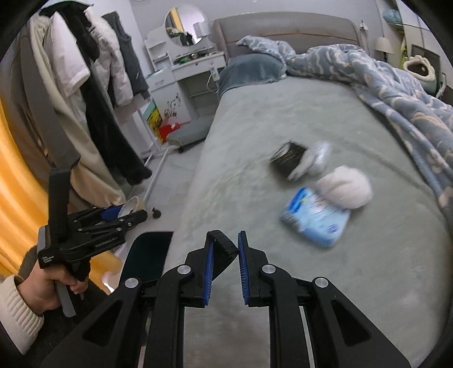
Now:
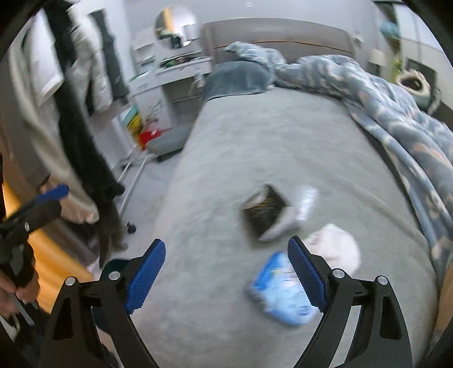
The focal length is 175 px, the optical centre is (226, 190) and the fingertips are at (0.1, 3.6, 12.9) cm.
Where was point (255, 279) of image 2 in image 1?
[287, 205]
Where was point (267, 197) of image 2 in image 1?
[289, 149]
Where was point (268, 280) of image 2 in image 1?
[298, 207]
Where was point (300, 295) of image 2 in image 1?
[326, 218]
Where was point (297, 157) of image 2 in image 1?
[311, 127]
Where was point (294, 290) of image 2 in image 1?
[320, 214]
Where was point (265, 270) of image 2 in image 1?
[295, 200]
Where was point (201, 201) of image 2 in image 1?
[232, 161]
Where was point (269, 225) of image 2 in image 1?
[294, 167]
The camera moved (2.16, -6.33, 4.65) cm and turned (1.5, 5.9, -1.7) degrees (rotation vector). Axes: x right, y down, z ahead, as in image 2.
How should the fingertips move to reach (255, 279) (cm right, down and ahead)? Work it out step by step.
Same point in image 1: (287, 205)
Lens distortion: too large to triangulate
Depth ≈ 15.5 cm
Right of the camera ≈ 2.9 cm
Down from the camera ≈ 8.8 cm
Offset = (right, down, depth) - fingertips = (2.9, 8.8, 15.5) - (0.1, 3.6, 12.9) = (2.8, 5.2, 2.6) cm
Would the fingertips close on that exact spot? no
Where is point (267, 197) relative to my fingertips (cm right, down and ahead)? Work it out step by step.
Same point in image 1: (289, 149)
Lens distortion: too large to triangulate
Depth ≈ 21.1 cm
Right of the camera ≈ 5.1 cm
Down from the camera ≈ 0.8 cm
Offset = (right, down, depth) - fingertips = (5.1, 0.8, 21.1) - (0.1, 3.6, 12.9) = (5.0, -2.8, 8.2) cm
Would the fingertips close on that exact spot? no
